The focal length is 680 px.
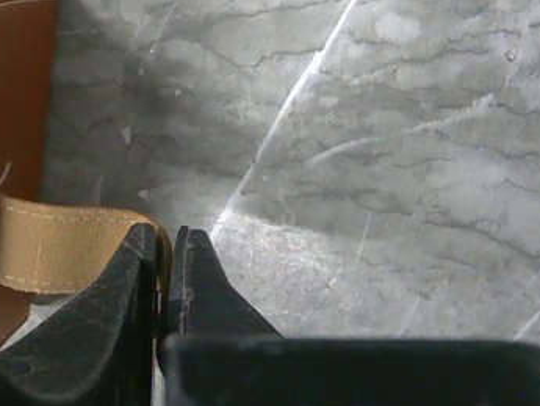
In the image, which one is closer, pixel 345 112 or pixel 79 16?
pixel 345 112

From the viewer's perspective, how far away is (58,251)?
0.160 meters

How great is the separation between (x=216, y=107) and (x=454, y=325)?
0.081 metres

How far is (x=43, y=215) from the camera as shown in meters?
0.158

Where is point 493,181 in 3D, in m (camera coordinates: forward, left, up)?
(0.161, -0.050, 0.005)

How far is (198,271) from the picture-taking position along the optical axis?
0.114m

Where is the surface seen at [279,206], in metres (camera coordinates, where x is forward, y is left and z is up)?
(0.181, -0.002, -0.001)

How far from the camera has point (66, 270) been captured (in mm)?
161

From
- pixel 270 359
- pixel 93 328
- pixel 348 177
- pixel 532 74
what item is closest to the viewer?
pixel 270 359

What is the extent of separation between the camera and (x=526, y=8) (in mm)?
150

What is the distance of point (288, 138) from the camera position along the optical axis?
0.176 meters

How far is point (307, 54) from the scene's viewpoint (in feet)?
0.553

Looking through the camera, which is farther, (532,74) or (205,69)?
(205,69)

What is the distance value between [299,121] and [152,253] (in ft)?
0.208

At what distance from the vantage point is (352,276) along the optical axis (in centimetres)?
17.8

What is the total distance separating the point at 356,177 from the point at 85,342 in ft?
0.332

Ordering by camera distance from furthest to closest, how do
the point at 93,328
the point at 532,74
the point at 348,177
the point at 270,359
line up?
the point at 348,177 > the point at 532,74 > the point at 93,328 > the point at 270,359

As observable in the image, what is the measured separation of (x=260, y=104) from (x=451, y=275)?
6.3 cm

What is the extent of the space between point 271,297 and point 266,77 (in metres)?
0.059

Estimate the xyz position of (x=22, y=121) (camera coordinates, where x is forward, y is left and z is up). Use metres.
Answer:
(0.186, 0.070, 0.023)

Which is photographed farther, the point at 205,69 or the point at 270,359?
the point at 205,69

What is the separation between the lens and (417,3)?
6.18 inches
